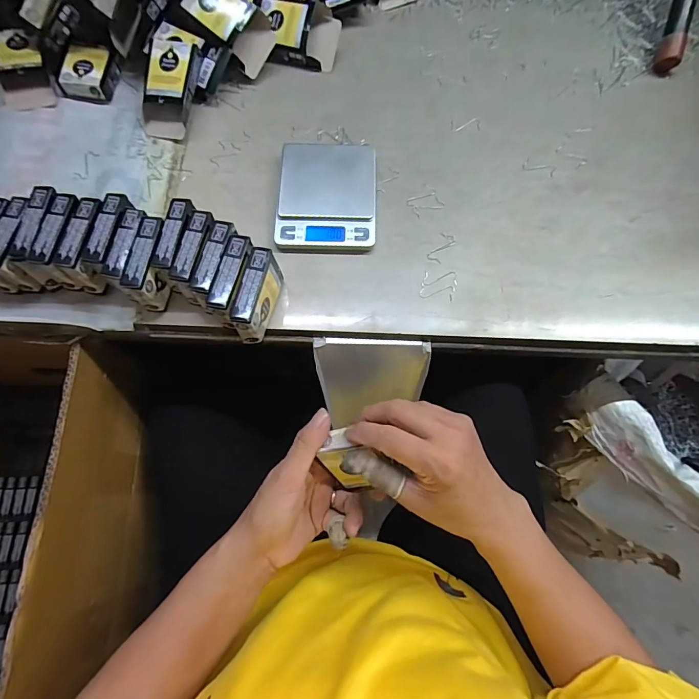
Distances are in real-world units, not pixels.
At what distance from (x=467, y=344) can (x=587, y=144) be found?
0.28 meters

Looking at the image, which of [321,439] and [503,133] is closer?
[321,439]

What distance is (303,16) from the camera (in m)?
0.47

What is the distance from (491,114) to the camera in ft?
1.54

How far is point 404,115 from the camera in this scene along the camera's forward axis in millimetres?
475

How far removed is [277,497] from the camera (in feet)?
0.95

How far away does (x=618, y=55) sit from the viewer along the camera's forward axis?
1.645ft

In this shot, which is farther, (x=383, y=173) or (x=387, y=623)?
(x=383, y=173)

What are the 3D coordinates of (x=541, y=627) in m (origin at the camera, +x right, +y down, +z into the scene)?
(0.147, 0.213, 0.301)

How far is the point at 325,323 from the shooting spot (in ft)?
1.29

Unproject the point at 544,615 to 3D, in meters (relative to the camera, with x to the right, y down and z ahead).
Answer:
(0.148, 0.202, 0.297)

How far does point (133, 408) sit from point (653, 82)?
78.4 centimetres

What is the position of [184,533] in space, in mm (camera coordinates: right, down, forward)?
(-231, 257, 549)

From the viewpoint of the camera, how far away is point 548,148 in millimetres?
454

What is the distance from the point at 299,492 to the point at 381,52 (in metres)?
0.53

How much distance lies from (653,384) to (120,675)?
0.67 metres

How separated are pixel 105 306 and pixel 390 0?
0.54 m

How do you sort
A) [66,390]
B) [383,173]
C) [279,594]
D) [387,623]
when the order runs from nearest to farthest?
[387,623], [279,594], [66,390], [383,173]

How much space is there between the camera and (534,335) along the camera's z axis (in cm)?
39.0

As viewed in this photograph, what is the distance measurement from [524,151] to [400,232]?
183 mm

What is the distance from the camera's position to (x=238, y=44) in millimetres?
459

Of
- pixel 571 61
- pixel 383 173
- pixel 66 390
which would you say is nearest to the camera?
pixel 66 390

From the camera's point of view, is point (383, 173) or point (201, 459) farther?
point (201, 459)
